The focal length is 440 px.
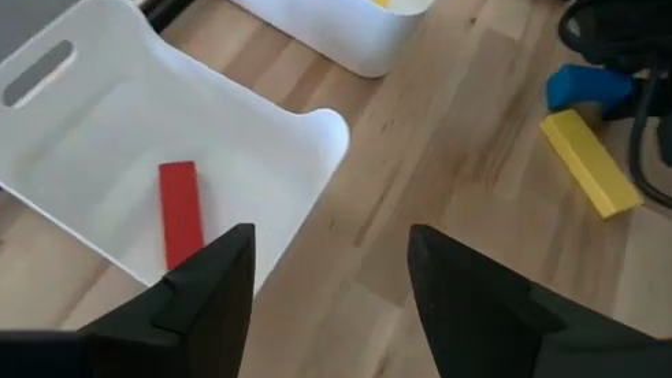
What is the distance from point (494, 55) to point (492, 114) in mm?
69

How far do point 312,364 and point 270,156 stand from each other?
0.145 meters

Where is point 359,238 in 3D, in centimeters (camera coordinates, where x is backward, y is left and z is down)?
(-31.6, -1.6, 3.5)

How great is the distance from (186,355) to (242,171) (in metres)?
0.268

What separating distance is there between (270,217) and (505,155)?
0.198 meters

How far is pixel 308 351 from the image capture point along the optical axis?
0.913 feet

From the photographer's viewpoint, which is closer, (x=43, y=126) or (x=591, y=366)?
(x=591, y=366)

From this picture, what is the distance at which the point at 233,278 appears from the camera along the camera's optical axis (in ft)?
0.261

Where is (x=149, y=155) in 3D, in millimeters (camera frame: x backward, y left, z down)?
(-309, 135, -24)

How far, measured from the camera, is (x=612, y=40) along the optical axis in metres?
0.304

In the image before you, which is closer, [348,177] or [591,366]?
[591,366]

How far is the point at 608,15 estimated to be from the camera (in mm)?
306

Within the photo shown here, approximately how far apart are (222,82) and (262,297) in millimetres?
144

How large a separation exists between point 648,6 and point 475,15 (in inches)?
6.21

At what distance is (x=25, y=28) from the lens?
1.362 m

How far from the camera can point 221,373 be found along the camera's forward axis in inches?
2.99

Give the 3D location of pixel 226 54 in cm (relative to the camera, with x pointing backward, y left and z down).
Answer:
(-36.4, 9.3, -11.4)

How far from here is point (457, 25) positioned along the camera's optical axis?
42.6 centimetres

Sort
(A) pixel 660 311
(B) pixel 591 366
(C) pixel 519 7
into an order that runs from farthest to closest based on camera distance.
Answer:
(C) pixel 519 7 > (A) pixel 660 311 > (B) pixel 591 366

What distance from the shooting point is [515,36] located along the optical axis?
432mm

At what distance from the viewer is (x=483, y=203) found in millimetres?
346

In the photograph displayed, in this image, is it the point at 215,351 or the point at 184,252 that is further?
the point at 184,252

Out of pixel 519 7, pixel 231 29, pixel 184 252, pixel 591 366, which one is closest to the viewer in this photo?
pixel 591 366
